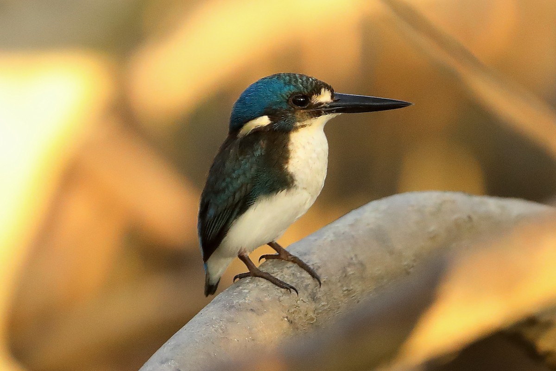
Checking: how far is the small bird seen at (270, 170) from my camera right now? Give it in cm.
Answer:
31.2 centimetres
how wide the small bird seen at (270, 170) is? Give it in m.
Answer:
0.038 metres
